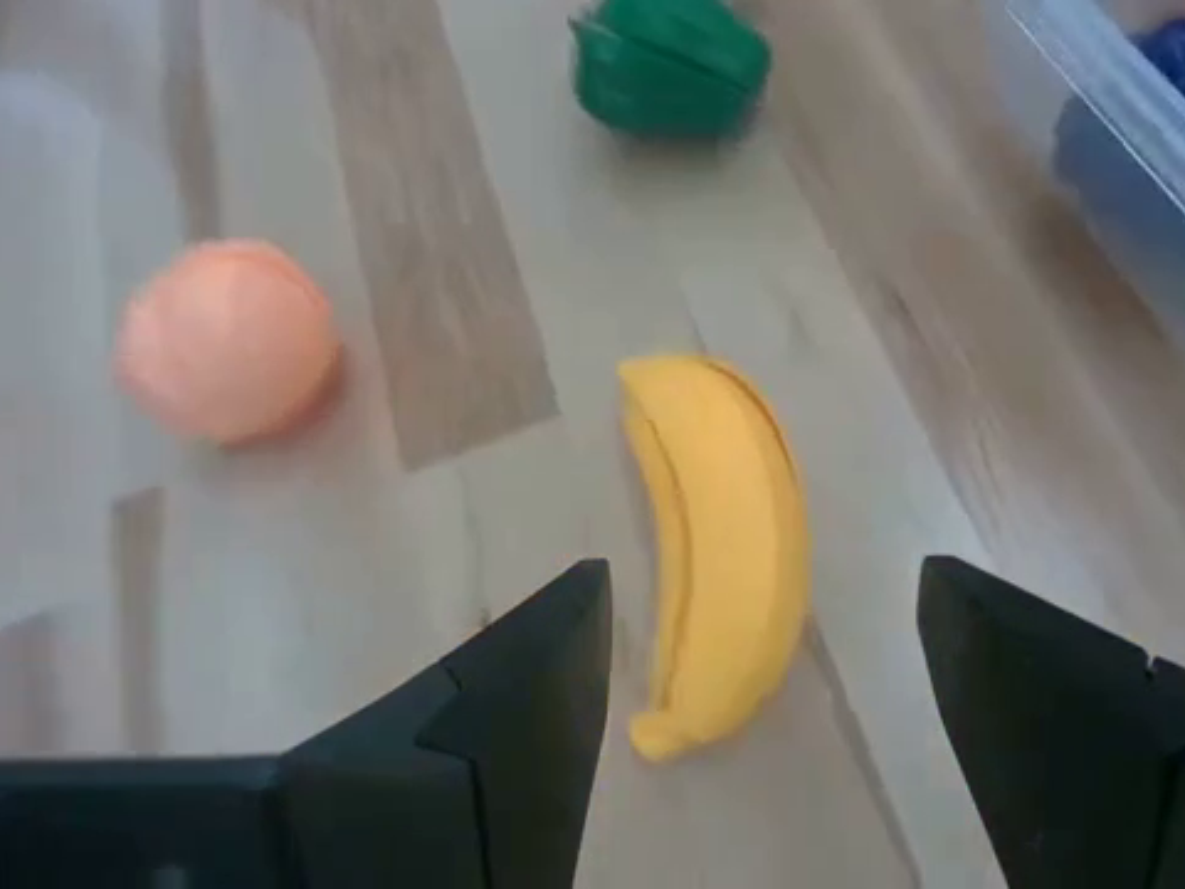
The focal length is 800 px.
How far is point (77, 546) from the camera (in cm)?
22.9
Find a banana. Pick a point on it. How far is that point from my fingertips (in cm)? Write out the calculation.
Where the fingertips would meet: pixel (769, 585), depth ≈ 10.9 cm
Banana: pixel (714, 455), depth ≈ 17.8 cm
Forward = object depth − fingertip depth = 17.8 − 10.9 = 6.9 cm
Right of the fingertips ≈ -0.6 cm
Down from the fingertips ≈ -1.7 cm
Total distance = √(forward² + right² + down²) = √(6.9² + (-0.6)² + (-1.7)²) = 7.1 cm
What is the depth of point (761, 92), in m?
0.234
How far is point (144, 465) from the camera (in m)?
0.236
